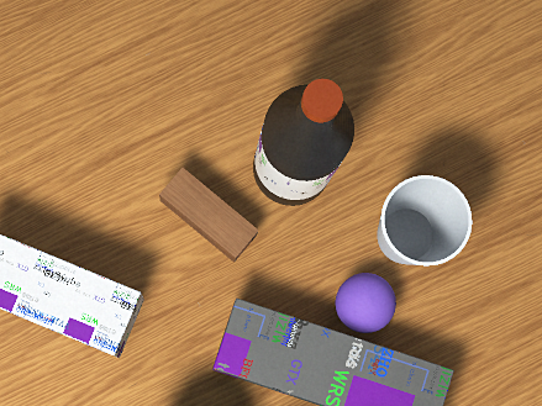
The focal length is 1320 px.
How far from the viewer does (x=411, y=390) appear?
3.924ft

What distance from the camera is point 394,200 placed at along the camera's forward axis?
1.218 meters

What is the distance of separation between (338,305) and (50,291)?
0.269m

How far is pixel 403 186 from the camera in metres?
1.183

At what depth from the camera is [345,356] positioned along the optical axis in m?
1.197

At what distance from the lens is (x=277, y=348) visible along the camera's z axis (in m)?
1.194

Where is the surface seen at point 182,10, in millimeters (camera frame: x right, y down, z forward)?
(-88, -190, 1300)

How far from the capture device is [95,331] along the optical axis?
115.8cm

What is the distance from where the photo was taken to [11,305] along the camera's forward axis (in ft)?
3.796

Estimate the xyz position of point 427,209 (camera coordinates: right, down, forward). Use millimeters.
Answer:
(149, 6, 1260)

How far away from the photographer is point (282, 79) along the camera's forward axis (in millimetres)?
1296

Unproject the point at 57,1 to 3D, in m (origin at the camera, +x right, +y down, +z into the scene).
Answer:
(-0.210, -0.198, 1.294)

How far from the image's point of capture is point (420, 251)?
1.276 meters
